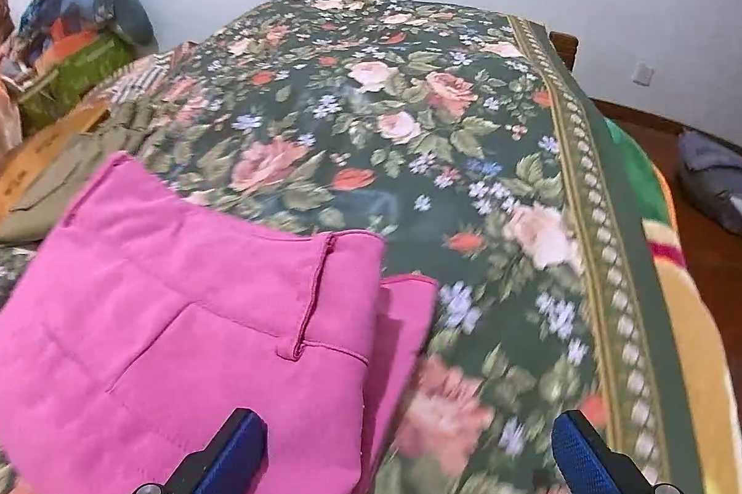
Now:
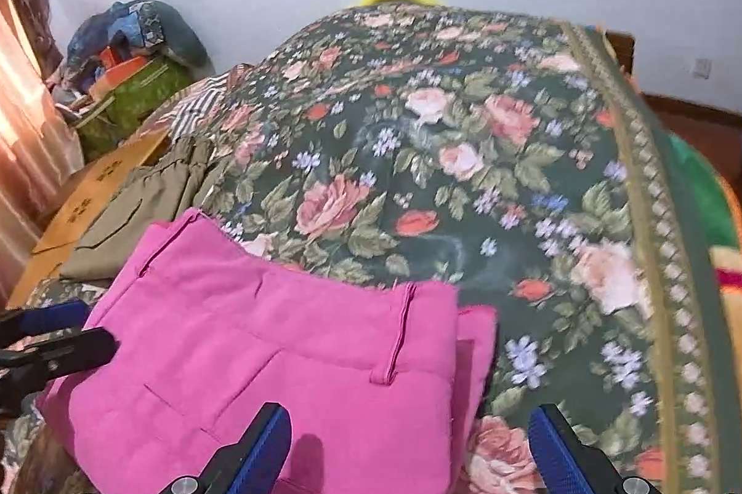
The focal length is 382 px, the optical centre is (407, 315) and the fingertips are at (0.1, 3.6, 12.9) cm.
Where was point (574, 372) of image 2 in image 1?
[509, 319]
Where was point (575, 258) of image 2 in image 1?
[507, 215]
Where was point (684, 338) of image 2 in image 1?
[617, 294]
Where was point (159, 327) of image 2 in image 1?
[72, 273]
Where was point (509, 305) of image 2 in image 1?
[442, 256]
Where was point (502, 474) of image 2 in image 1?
[444, 411]
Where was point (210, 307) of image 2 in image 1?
[126, 253]
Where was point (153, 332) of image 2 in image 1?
[66, 278]
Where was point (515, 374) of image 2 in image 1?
[449, 318]
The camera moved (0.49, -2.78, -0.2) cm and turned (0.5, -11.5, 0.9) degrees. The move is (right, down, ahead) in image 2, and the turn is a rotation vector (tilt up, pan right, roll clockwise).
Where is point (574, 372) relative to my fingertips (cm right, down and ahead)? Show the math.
In image 1: (509, 319)
Lens distortion: too large to triangulate
Estimated depth ≈ 18.5 cm
Right of the camera ≈ 8.8 cm
Down from the camera ≈ 3.0 cm
Offset = (right, down, depth) - fingertips = (8.8, 3.0, 18.5) - (0.1, 3.6, 12.9) = (8.7, -0.6, 5.6) cm
Is that point where the fingertips would close? no
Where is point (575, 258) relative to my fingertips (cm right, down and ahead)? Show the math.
In image 1: (507, 215)
Lens distortion: small
Without the rotation = (507, 215) rotated by (-0.5, 11.5, -0.9) degrees = (593, 209)
Shift in y = 209 - 258 = -49 px
Pixels from centre = 209 - 315 = -106 px
Depth = (focal length · move down - pixels from centre · move ahead) / shift = (382 · (-2.78) - (-106) · (-0.2)) / (-49) = (-1061.96 - 21.2) / (-49) = -1083.16 / (-49) = 22.1 cm
Right of the camera ≈ 10.5 cm
Down from the camera ≈ -3.6 cm
Offset = (right, down, depth) - fingertips = (10.5, -3.6, 22.1) - (0.1, 3.6, 12.9) = (10.4, -7.2, 9.2) cm
Is that point where the fingertips would close? no
